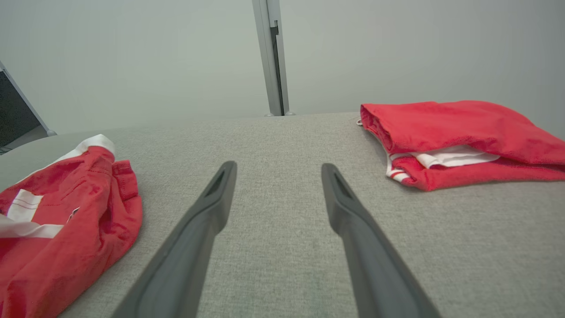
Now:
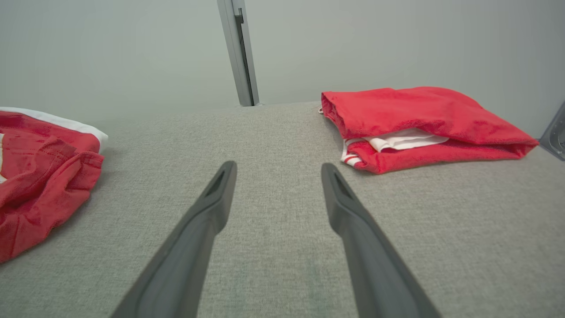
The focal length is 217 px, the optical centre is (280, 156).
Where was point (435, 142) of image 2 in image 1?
[486, 160]
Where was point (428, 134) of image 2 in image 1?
[478, 151]
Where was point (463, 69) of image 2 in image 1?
[505, 80]
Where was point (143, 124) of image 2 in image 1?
[185, 131]
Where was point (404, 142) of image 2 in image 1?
[454, 159]
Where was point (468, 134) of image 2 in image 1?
[521, 153]
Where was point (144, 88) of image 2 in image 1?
[181, 95]
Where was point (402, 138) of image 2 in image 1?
[452, 155]
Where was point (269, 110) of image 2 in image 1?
[305, 120]
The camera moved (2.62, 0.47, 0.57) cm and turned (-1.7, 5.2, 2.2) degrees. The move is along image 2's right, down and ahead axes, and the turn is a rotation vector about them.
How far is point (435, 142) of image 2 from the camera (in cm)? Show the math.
Match in image 1: (486, 160)
Lens distortion: too large to triangulate
Depth ≈ 22.9 cm
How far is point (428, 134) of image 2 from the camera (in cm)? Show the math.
Match in image 1: (478, 151)
Lens distortion: too large to triangulate
Depth ≈ 23.0 cm
